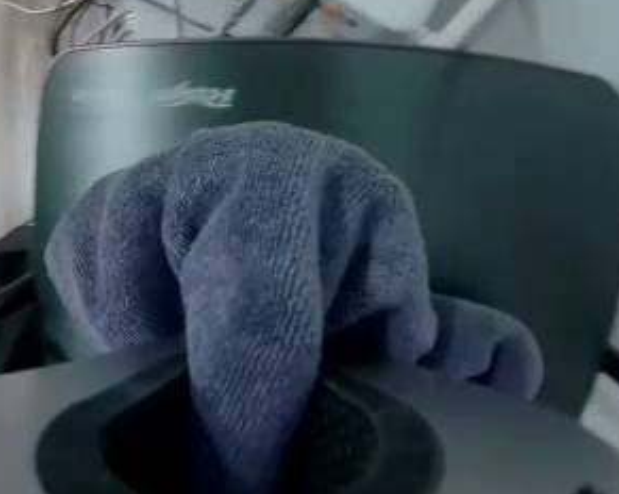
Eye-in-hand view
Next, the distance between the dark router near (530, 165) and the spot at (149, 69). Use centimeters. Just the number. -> 14.3
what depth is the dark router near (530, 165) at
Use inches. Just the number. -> 4.1
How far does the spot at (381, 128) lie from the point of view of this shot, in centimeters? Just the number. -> 10.1
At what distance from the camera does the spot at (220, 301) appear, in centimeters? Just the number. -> 7.4
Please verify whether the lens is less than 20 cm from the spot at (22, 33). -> no
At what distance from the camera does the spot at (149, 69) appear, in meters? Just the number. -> 0.096
